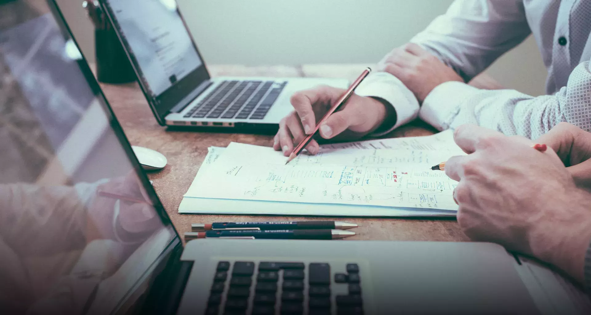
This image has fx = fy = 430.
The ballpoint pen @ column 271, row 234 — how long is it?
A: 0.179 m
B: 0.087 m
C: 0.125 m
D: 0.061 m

C: 0.125 m

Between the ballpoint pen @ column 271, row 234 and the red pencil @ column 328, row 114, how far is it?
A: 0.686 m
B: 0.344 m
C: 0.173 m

C: 0.173 m

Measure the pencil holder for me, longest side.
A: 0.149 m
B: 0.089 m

B: 0.089 m

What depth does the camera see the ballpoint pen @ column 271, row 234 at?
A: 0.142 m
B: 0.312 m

B: 0.312 m

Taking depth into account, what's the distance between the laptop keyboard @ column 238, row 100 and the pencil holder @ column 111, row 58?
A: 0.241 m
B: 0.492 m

A: 0.241 m

